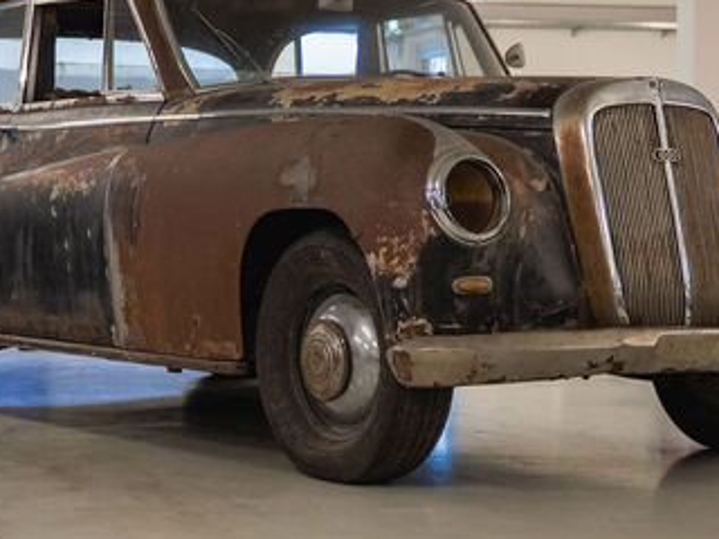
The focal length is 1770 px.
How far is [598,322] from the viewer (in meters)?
4.96

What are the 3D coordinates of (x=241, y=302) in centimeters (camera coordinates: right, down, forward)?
(-36, 10, 542)

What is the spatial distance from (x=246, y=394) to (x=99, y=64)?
6.24ft

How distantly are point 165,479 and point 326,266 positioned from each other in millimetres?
846

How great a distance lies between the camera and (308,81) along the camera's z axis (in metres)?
5.75

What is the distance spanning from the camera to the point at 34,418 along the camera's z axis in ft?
22.4

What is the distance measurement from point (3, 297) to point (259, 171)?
1675 mm

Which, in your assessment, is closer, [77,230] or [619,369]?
[619,369]

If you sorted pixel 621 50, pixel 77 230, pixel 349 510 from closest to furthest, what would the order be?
pixel 349 510
pixel 77 230
pixel 621 50

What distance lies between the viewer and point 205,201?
214 inches

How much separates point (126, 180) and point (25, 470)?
3.32ft

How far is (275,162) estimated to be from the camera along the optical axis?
5177 millimetres

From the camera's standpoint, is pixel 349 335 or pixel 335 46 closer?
pixel 349 335

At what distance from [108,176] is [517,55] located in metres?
1.87

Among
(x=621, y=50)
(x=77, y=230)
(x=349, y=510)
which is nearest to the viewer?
(x=349, y=510)

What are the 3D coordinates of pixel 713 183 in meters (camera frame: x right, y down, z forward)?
(1.04, -0.25, 5.18)

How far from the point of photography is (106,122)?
6.12m

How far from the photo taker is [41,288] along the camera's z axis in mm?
6245

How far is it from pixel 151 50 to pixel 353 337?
1.56 m

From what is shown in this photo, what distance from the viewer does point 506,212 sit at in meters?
4.81

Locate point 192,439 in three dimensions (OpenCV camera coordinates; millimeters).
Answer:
(-589, 596, 6232)

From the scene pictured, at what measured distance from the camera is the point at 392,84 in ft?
17.8

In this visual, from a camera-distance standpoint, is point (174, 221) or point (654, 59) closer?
point (174, 221)
